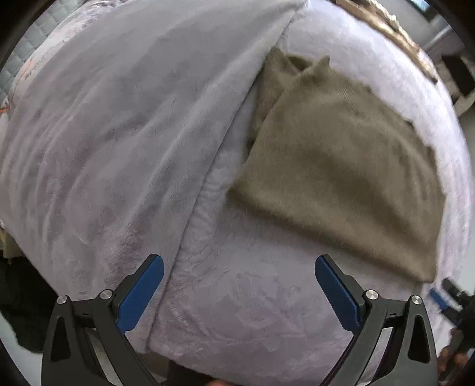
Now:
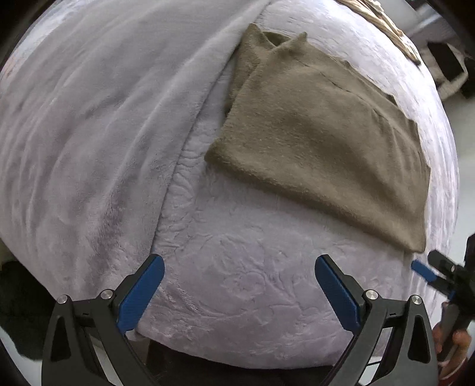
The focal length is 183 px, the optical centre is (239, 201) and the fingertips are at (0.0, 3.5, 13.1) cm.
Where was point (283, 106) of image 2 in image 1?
[306, 140]
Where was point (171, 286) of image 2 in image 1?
[186, 312]
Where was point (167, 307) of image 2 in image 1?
[180, 330]
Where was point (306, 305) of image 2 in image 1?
[313, 335]
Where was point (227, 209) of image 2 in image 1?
[245, 245]
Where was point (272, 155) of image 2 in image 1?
[292, 193]
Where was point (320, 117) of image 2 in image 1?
[341, 151]
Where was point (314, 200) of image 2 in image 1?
[330, 238]
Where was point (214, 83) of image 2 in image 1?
[237, 112]
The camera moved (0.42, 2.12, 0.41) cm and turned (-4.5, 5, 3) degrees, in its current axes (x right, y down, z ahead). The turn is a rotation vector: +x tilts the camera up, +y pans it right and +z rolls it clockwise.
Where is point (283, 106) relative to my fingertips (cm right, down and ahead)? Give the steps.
Same point in image 1: (306, 140)
Lens distortion: too large to triangulate
Depth by eye ≈ 17.9 cm
Right of the camera ≈ 4.9 cm
Down from the camera ≈ -10.5 cm
From the fingertips = (right, down, depth) - fingertips = (4.9, -10.5, 17.9) - (0.0, 3.5, 13.1) = (4.9, -14.0, 4.8) cm
Between the fingers? no
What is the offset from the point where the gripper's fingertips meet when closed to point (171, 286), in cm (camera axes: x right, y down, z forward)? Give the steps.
Same point in image 1: (186, 312)
Lens distortion: too large to triangulate
Depth by eye ≈ 16.2 cm
Right of the camera ≈ -6.9 cm
Down from the camera ≈ 8.6 cm
From the fingertips = (right, down, depth) - fingertips = (-6.9, 8.6, 16.2) - (0.0, 3.5, 13.1) = (-6.9, 5.1, 3.1) cm
Between the fingers? no
